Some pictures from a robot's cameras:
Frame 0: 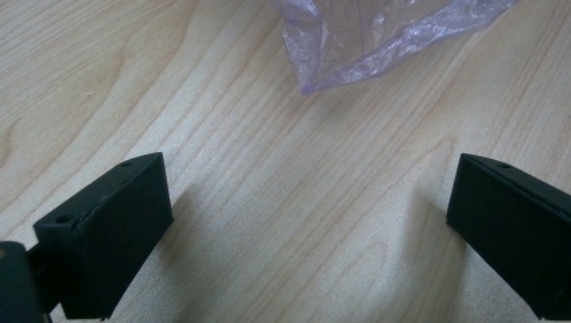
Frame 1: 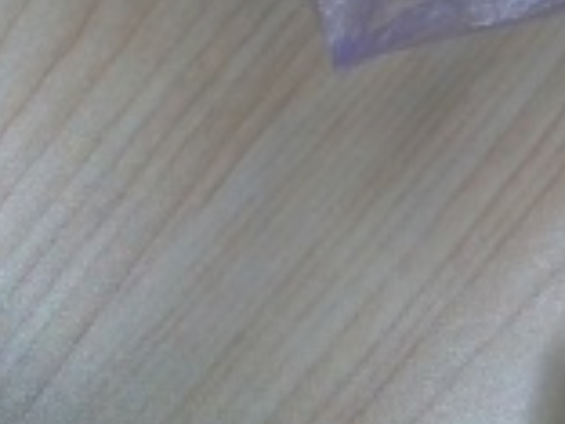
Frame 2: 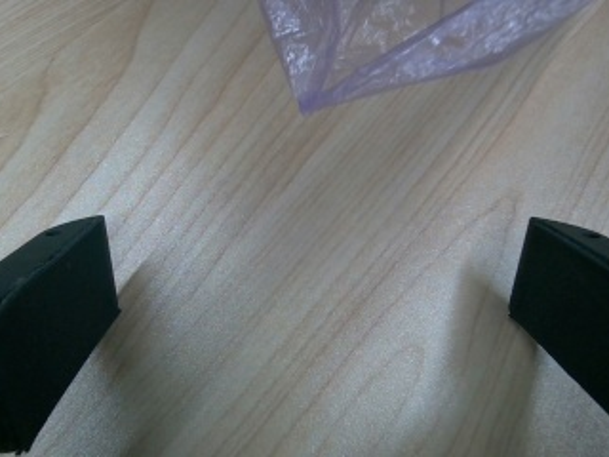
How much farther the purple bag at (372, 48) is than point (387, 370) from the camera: 1.6 in.
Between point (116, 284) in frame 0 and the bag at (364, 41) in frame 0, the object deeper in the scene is the bag at (364, 41) in frame 0.
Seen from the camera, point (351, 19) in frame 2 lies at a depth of 5.2 in.
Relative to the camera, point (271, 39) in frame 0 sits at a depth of 5.0 in.
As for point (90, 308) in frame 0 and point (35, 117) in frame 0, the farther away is point (35, 117) in frame 0.
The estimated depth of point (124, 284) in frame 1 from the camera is 4.0 in.
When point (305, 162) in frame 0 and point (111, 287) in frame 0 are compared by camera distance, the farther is point (305, 162) in frame 0.
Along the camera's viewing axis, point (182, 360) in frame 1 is 3.8 in out.
